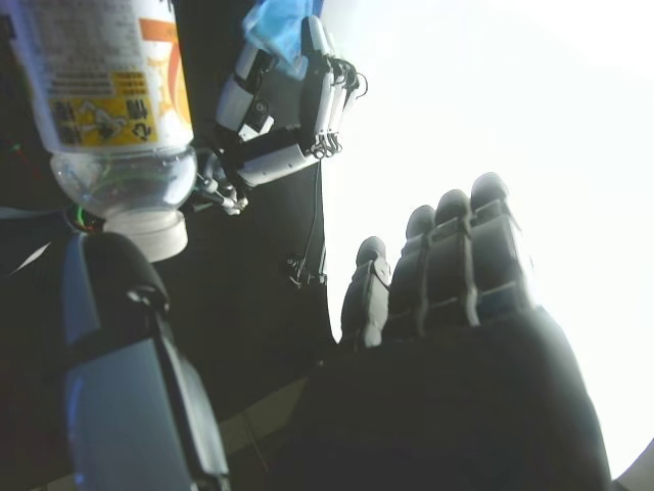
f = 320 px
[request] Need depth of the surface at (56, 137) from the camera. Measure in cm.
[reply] The camera is 11.8 centimeters from the surface at (56, 137).
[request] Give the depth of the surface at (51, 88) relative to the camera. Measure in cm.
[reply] That's 10.8 centimeters.
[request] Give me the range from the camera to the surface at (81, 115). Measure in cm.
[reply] 11.3 centimeters, roughly.
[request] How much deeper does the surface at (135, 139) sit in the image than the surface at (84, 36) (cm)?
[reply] Just about 2.2 centimeters.
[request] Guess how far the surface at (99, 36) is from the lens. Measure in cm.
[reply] The depth is 10.4 centimeters.
